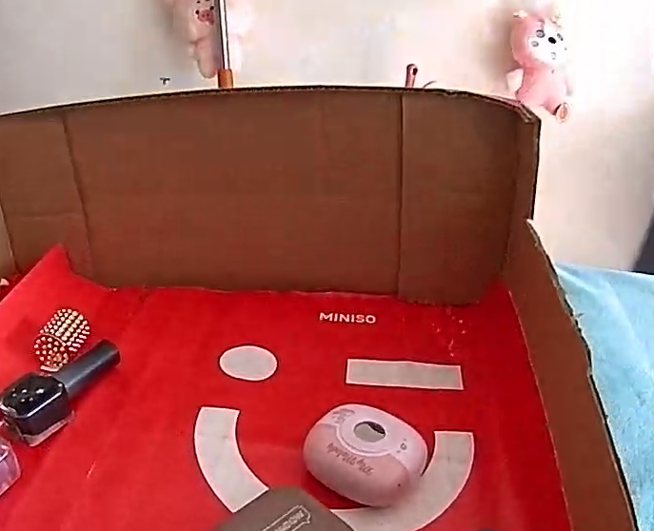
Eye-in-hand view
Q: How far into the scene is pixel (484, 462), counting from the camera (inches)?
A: Approx. 10.2 inches
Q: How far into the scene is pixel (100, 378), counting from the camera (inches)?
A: Approx. 11.9 inches
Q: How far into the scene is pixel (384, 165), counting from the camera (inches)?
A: Approx. 13.5 inches
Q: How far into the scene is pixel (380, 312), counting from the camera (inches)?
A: Approx. 14.5 inches
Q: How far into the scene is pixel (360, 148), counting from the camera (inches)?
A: Approx. 13.3 inches
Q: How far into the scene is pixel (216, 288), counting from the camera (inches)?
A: Approx. 15.3 inches
